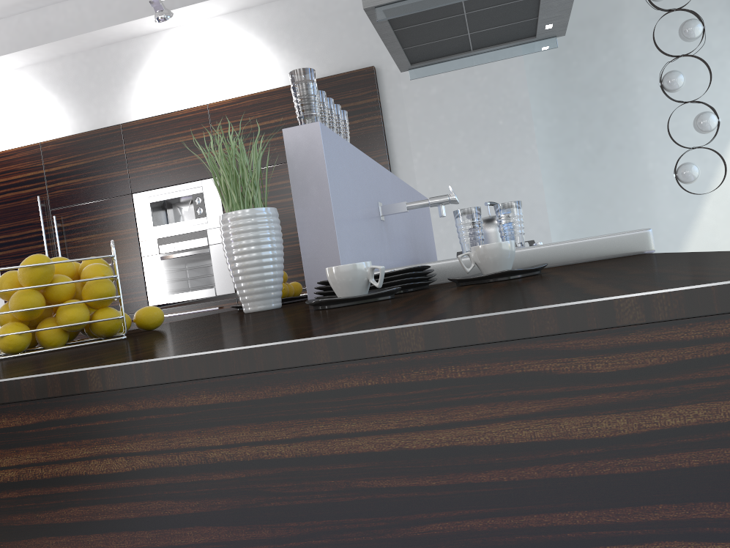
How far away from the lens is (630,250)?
147cm

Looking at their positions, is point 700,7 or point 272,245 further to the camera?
point 700,7

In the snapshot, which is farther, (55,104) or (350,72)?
(55,104)

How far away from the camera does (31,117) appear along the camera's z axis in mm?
5711

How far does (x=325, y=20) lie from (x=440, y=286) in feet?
14.2

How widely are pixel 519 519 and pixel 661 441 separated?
0.37 ft

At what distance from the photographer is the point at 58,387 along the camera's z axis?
0.55 m

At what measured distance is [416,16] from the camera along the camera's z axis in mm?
2960

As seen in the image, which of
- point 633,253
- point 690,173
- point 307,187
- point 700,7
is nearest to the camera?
point 633,253

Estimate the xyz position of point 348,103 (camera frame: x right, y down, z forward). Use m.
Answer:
(-0.12, -1.32, 5.02)

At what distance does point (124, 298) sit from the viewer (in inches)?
216

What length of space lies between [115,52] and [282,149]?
1763 millimetres

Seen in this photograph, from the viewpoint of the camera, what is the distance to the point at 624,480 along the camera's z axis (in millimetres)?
456

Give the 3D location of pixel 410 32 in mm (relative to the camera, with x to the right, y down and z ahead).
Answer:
(220, -1169, 3145)

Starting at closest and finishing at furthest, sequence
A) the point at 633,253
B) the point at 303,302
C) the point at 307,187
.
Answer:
the point at 633,253, the point at 307,187, the point at 303,302

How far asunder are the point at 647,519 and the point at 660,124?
5.61 metres

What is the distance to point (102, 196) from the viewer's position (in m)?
5.51

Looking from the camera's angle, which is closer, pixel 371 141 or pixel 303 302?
pixel 303 302

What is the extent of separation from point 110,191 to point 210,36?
154 cm

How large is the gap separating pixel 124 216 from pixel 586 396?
18.0 feet

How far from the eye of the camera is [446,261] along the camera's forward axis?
61.5 inches

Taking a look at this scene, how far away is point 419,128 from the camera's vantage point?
4969mm

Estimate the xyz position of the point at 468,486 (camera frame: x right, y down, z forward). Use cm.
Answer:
(8, 16, 48)
